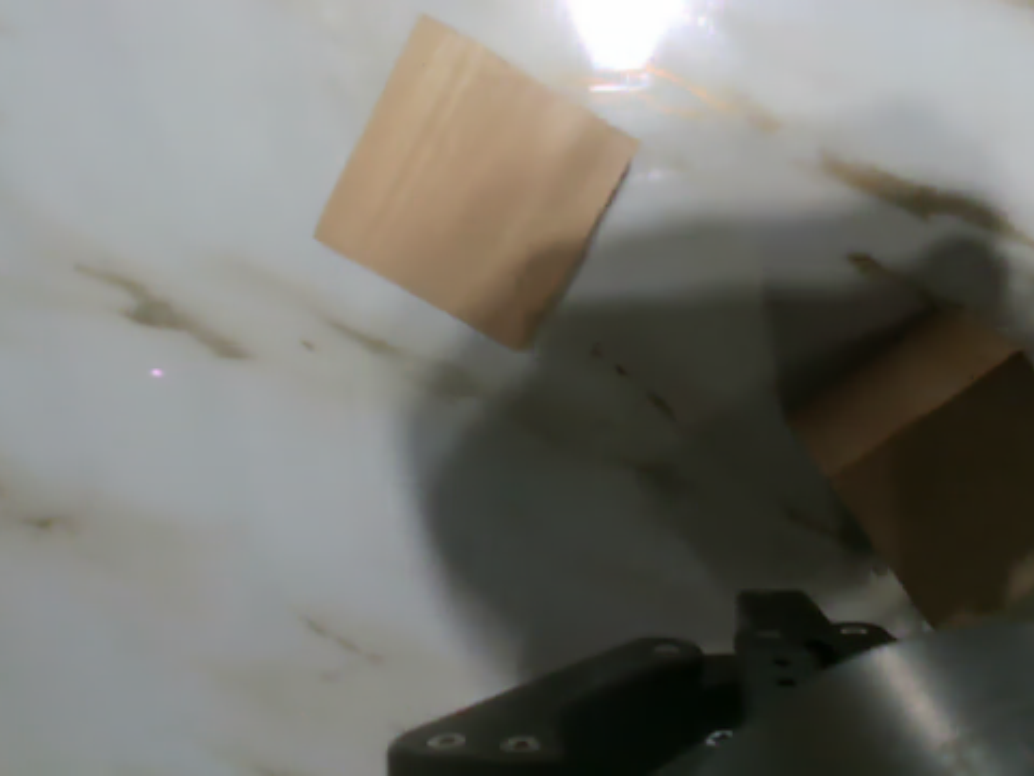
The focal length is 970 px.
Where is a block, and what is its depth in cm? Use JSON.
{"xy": [487, 164], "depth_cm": 23.4}
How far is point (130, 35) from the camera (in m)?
0.28
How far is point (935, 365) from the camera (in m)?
0.27
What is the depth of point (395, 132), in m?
0.23
